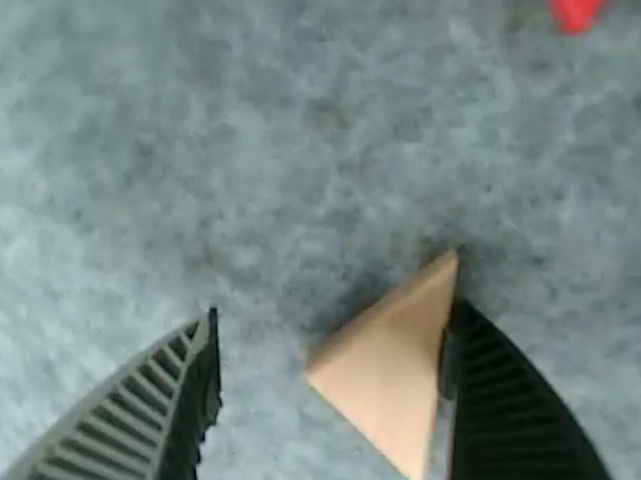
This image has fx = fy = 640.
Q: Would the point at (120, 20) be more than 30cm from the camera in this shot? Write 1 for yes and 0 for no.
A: 0
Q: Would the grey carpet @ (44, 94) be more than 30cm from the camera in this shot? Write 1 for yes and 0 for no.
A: 0
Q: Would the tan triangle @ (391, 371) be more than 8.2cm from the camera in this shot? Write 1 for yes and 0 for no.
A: 1
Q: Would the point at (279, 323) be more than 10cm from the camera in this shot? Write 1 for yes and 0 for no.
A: 1
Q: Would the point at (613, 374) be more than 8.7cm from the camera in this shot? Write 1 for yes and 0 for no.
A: 1
